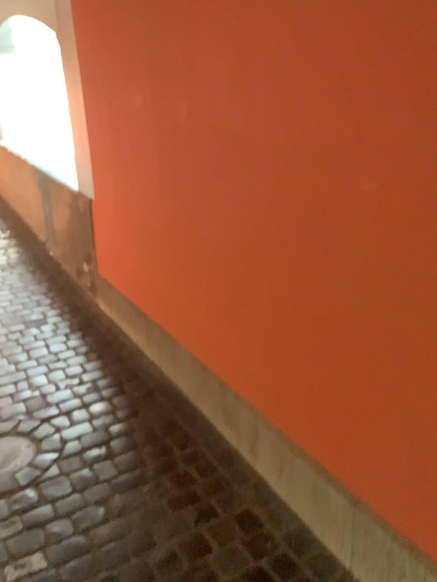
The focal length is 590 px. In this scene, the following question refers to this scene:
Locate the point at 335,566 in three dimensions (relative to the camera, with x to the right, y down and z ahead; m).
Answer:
(0.34, 0.79, 1.69)

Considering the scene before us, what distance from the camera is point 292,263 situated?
1644 millimetres

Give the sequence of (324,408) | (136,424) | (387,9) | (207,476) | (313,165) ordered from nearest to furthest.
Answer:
(387,9) → (313,165) → (324,408) → (207,476) → (136,424)

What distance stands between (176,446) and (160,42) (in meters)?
1.47

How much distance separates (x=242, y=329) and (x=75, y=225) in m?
2.09

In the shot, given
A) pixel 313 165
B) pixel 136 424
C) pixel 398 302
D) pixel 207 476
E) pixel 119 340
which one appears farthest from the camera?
pixel 119 340

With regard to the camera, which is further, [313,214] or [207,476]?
[207,476]

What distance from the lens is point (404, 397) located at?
1.35 m

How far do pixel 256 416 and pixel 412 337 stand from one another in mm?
854

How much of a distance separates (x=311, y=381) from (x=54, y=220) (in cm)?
269

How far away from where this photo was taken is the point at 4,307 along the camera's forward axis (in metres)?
3.50

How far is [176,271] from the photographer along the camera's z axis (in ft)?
7.80

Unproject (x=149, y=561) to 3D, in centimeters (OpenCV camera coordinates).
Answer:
(-20, 80, 174)

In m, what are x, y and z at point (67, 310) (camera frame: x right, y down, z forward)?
(-0.88, 0.11, 3.43)

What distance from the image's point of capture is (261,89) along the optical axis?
62.5 inches

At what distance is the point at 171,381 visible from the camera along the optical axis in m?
2.63

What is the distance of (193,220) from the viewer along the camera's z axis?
2.15m

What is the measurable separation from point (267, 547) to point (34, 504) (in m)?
0.78

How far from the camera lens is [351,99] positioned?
1293mm

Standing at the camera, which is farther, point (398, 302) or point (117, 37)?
point (117, 37)

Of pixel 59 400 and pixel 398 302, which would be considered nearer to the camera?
pixel 398 302

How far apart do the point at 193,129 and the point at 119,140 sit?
780 millimetres

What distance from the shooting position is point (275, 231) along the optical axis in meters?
1.68
